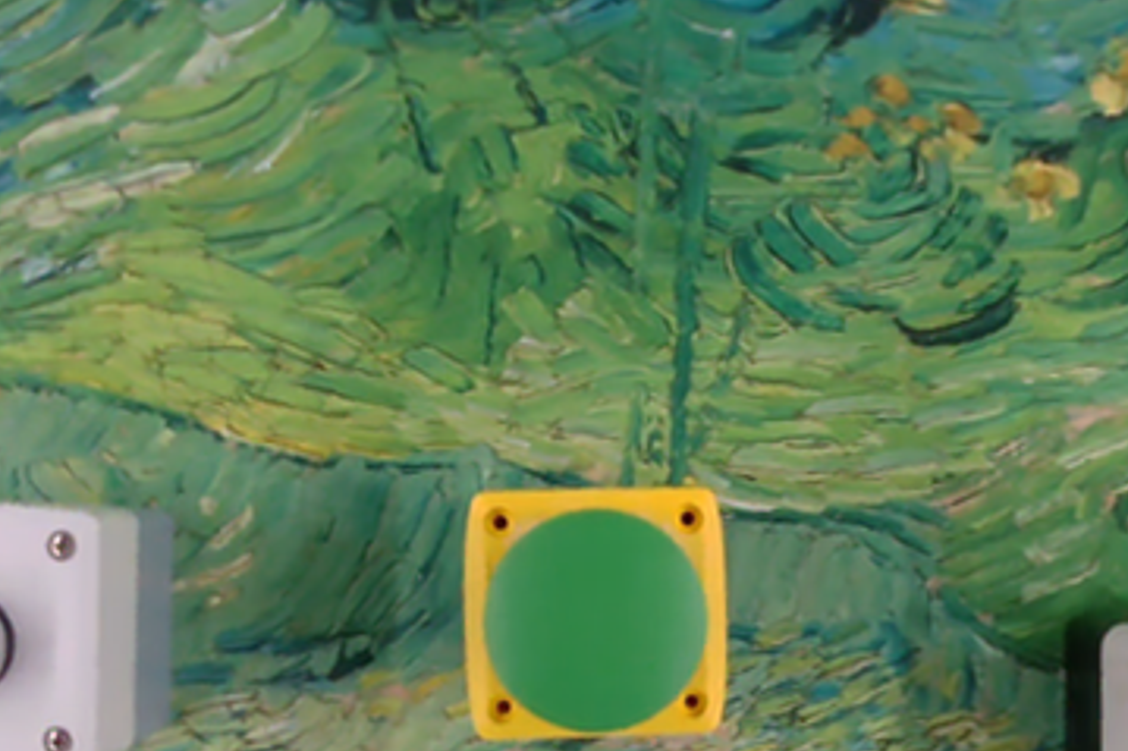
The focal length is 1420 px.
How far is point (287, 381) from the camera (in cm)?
46.2
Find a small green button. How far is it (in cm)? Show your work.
Pixel: (598, 598)
Edges: (485, 620), (705, 620)
Span in the image = 705 − 485 = 220 px
Actual span ≈ 5.9 cm
Distance from the camera = focal length × actual span / span in the image = 1420 × 5.9 / 220 = 38.1 cm
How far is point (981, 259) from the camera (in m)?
0.475
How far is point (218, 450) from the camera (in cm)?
46.1
